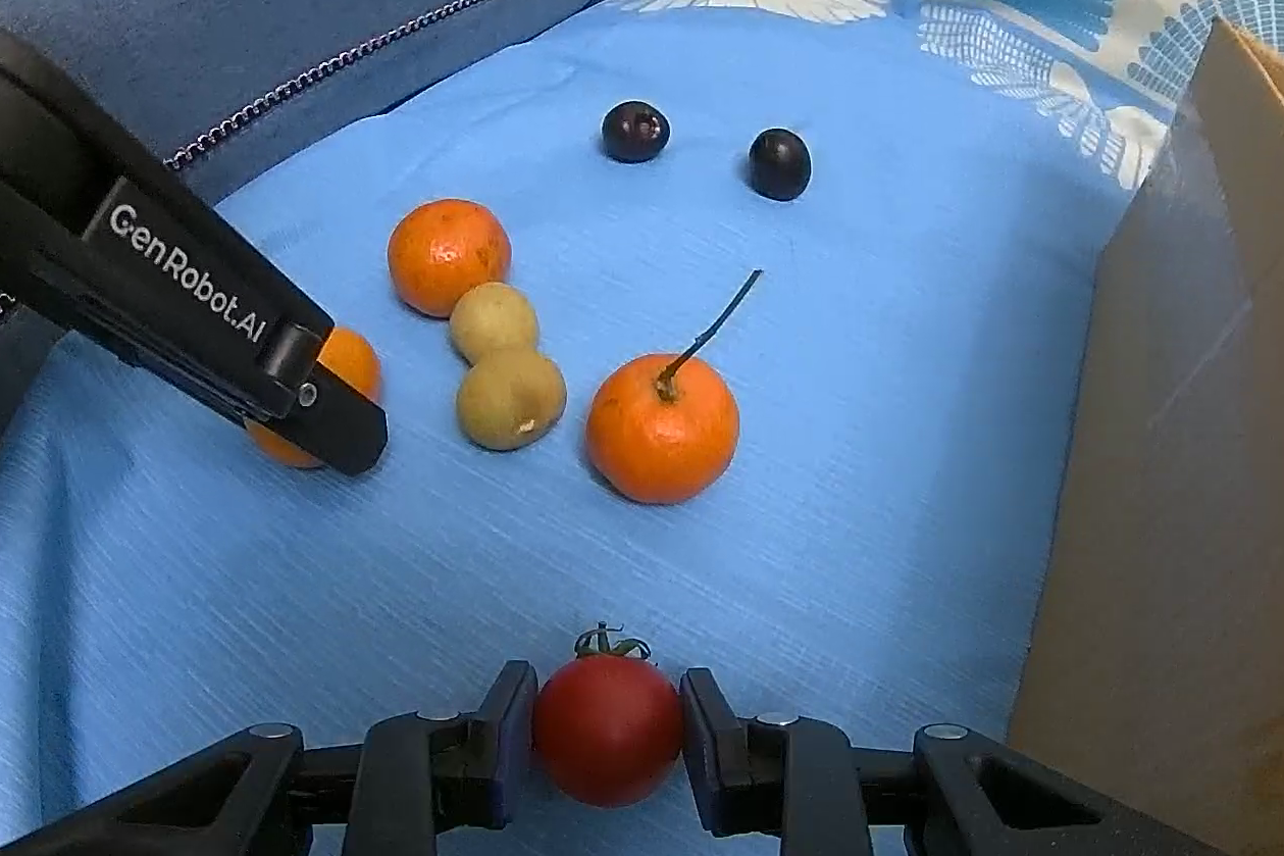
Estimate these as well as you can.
Measured across, the red tomato comes to 28 mm.
Along the camera's viewing axis, the red tomato is 132 mm out.
